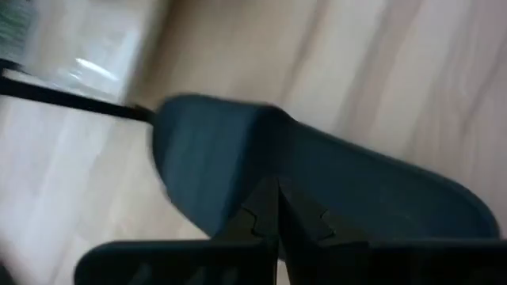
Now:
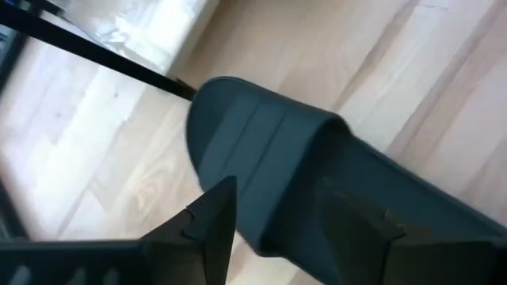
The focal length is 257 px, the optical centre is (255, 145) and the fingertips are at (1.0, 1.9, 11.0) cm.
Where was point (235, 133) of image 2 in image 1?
[187, 142]
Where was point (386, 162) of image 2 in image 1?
[329, 140]
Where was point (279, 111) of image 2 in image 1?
[221, 112]
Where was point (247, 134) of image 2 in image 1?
[198, 140]
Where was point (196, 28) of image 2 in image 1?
[145, 50]
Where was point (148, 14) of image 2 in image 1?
[97, 50]
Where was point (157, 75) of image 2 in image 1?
[114, 105]
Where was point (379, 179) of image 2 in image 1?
[325, 156]
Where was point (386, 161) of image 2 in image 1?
[329, 139]
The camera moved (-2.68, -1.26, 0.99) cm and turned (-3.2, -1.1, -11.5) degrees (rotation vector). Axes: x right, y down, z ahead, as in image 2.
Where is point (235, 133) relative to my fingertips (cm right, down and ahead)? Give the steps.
Match in image 1: (187, 142)
Lens distortion: small
With the camera's turn undone = (187, 142) rotated by (3.2, 1.1, 11.5) degrees = (195, 115)
Shift in x = 195 − 235 = -40 px
Pixels from centre = 195 − 255 = -60 px
Depth = (focal length × move right − pixels from centre × move ahead) ÷ shift = (257 × (-2.68) − (-60) × 0.99) ÷ (-40) = (-688.76 − (-59.4)) ÷ (-40) = -629.36 ÷ (-40) = 15.7 cm
Right of the camera = (x − centre x) × depth ÷ focal length = (235 − 255) × 15.7 ÷ 257 = -1.2 cm
Down from the camera = (y − centre y) × depth ÷ focal length = (133 − 145) × 15.7 ÷ 257 = -0.7 cm
Offset = (right, down, depth) − fingertips = (-1.2, -0.7, 15.7) − (1.0, 1.9, 11.0) = (-2.2, -2.6, 4.7) cm
Between the fingers? no
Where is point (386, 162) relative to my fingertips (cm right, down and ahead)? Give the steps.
Match in image 1: (329, 140)
Lens distortion: small
With the camera's turn undone = (329, 140) rotated by (3.2, 1.1, 11.5) degrees = (335, 141)
Shift in x = 335 − 386 = -51 px
Pixels from centre = 335 − 255 = 80 px
Depth = (focal length × move right − pixels from centre × move ahead) ÷ shift = (257 × (-2.68) − 80 × 0.99) ÷ (-51) = (-688.76 − 79.2) ÷ (-51) = -767.96 ÷ (-51) = 15.1 cm
Right of the camera = (x − centre x) × depth ÷ focal length = (386 − 255) × 15.1 ÷ 257 = 7.7 cm
Down from the camera = (y − centre y) × depth ÷ focal length = (162 − 145) × 15.1 ÷ 257 = 1.0 cm
Offset = (right, down, depth) − fingertips = (7.7, 1.0, 15.1) − (1.0, 1.9, 11.0) = (6.7, -0.9, 4.1) cm
Between the fingers? no
